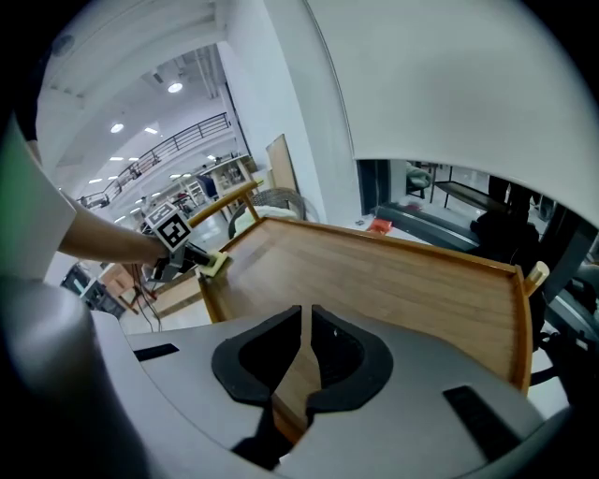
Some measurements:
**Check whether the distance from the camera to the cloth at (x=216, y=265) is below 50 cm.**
yes

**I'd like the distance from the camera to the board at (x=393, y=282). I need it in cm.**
approx. 17.6 cm

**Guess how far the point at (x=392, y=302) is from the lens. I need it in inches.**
approx. 6.1 in

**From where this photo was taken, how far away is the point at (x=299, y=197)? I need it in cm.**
approx. 82.5 cm

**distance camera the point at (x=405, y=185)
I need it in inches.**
approx. 36.1 in

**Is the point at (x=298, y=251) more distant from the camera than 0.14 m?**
yes

